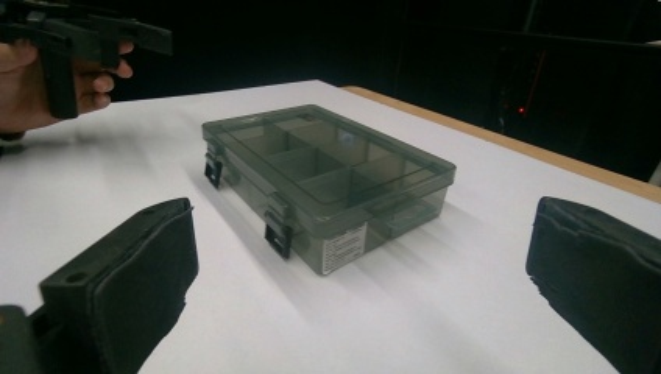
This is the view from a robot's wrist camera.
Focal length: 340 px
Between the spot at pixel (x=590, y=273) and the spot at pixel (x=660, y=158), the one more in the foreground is the spot at pixel (x=590, y=273).
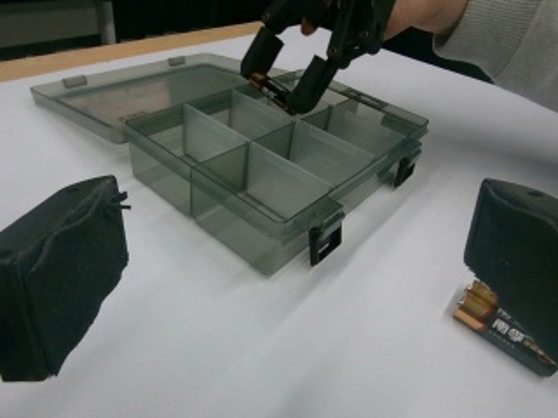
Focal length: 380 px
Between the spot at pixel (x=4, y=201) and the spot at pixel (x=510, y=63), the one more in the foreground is the spot at pixel (x=4, y=201).
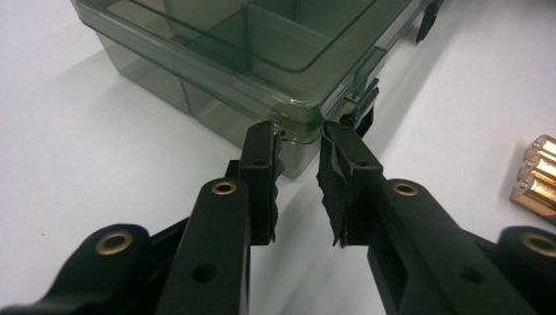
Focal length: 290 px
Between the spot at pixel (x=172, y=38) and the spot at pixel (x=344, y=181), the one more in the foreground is the spot at pixel (x=344, y=181).
